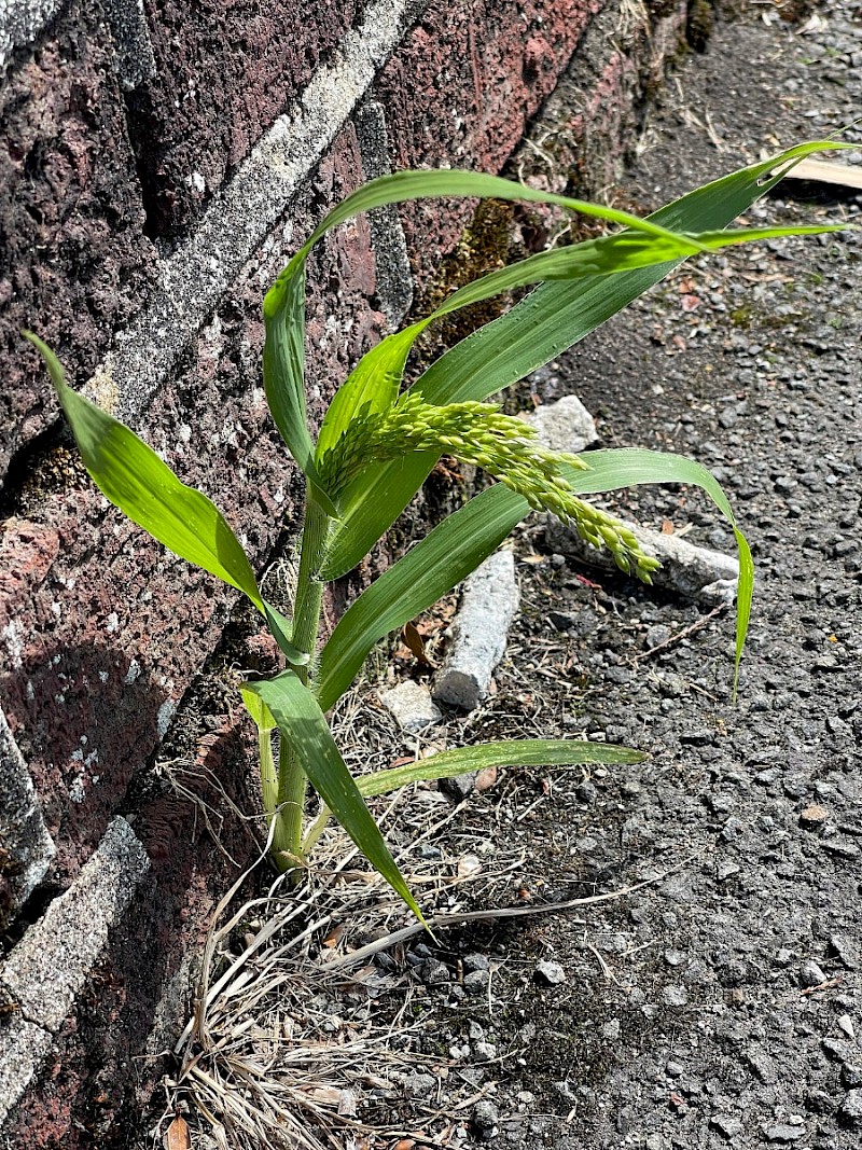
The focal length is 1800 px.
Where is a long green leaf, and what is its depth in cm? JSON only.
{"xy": [518, 275], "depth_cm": 44.7}
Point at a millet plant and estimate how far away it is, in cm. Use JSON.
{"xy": [399, 465], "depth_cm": 52.0}
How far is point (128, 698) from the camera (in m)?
0.497
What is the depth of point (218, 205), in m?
0.513
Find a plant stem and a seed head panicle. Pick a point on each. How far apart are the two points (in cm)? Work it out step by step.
Plant stem: pixel (309, 646), depth ≈ 52.2 cm
Seed head panicle: pixel (487, 453), depth ≈ 44.2 cm
Offset across the image ≈ 7.0 cm
Depth offset = 52.2 - 44.2 = 8.0 cm
Distance = √(offset across the image² + depth offset²) = √(7.0² + 8.0²) = 10.6 cm
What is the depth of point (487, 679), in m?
0.649
